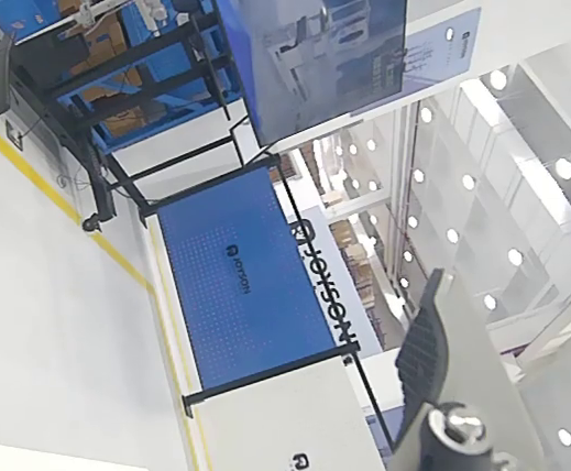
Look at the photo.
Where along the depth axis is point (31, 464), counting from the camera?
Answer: 0.53 m
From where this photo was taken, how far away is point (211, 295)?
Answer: 3.63 m
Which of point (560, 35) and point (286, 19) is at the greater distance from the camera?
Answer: point (560, 35)
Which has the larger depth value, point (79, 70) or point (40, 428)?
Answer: point (79, 70)
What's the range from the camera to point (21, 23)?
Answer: 2.40 m
